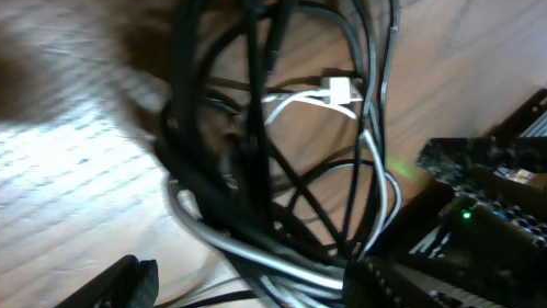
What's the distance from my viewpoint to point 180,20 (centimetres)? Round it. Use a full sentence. From the lens, point 180,20 is about 11 centimetres away.
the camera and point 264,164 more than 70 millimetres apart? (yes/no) Yes
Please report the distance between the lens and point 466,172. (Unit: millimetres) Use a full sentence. In camera coordinates, point 466,172 has a depth of 142 millimetres.
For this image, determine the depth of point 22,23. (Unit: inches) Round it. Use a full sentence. Point 22,23 sits 4 inches from the camera.
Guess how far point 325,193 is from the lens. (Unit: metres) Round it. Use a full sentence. The distance from the camera to point 325,193 is 0.24 metres.
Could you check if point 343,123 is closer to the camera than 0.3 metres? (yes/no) Yes
